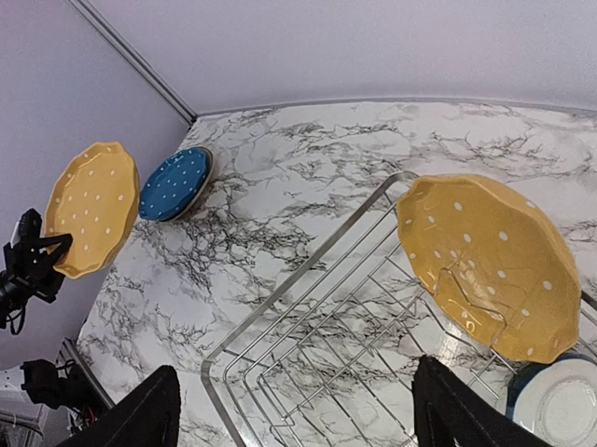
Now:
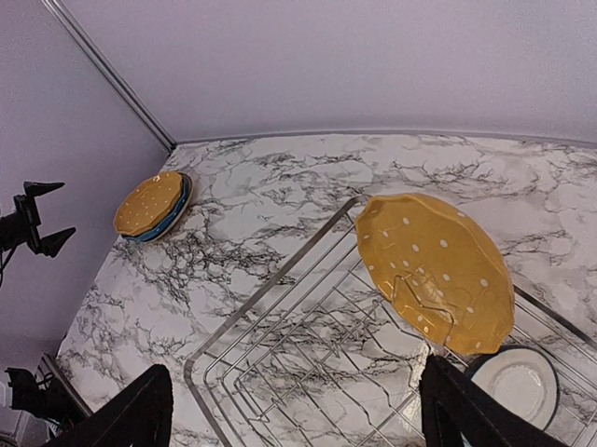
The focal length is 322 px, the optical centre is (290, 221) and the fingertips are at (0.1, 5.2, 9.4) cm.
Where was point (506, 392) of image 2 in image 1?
[558, 409]
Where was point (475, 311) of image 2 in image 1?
[531, 314]
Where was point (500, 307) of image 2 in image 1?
[563, 313]
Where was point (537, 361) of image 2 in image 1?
[594, 376]
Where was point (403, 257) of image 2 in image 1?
[451, 247]
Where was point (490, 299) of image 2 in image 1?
[551, 302]
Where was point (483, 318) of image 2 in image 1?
[540, 322]
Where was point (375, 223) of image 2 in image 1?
[420, 207]
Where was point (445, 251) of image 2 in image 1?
[504, 244]
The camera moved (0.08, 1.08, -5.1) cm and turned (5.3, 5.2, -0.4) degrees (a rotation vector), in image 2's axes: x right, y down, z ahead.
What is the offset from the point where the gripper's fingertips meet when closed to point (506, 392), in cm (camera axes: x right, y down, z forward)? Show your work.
In image 1: (558, 409)
Lens distortion: too large to triangulate
Estimated depth ≈ 20.9 cm
Right of the camera ≈ 18.9 cm
Down from the camera ≈ 15.0 cm
Offset = (right, down, depth) - fingertips = (18.9, 15.0, 20.9) - (0.1, 5.2, 9.4) = (18.8, 9.8, 11.5) cm
If I closed now, would that point be between the fingertips? no
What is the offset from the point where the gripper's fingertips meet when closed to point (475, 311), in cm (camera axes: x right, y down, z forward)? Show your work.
In image 1: (531, 314)
Lens distortion: too large to triangulate
Estimated depth ≈ 26.2 cm
Right of the camera ≈ 17.5 cm
Down from the camera ≈ 8.5 cm
Offset = (right, down, depth) - fingertips = (17.5, 8.5, 26.2) - (0.1, 5.2, 9.4) = (17.4, 3.3, 16.8) cm
If I closed now, would that point be between the fingertips? no
